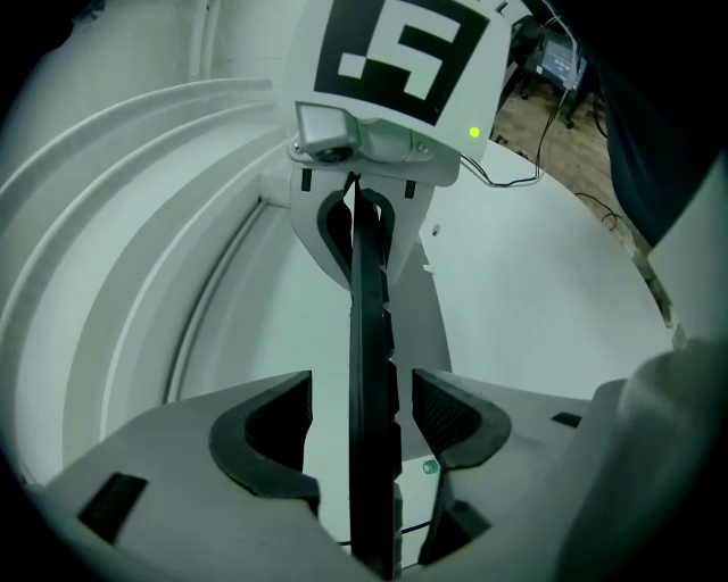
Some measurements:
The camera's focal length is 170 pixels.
From this vantage point, how far off is the spot at pixel [312, 274]? No need to be exact. Don't use digits. -> eighty-eight centimetres
Distance, the spot at pixel [461, 267] to the spot at pixel [468, 200]? No need to be exact. Don't use digits. -> thirty centimetres
dist the spot at pixel [369, 337] to the spot at pixel [380, 422]? No need to be exact. Don't use digits. -> four centimetres
Tell me how far into the scene the spot at pixel [468, 200] sits, measured from the camera. No need to be exact. Don't use digits. -> sixty-three centimetres
ok so the spot at pixel [369, 337] and the spot at pixel [338, 446], which one is further away from the camera in this shot -> the spot at pixel [338, 446]
Find the distance between the spot at pixel [312, 274] and the spot at pixel [319, 423]. No need to be exact. Don't use digits. -> sixty-nine centimetres
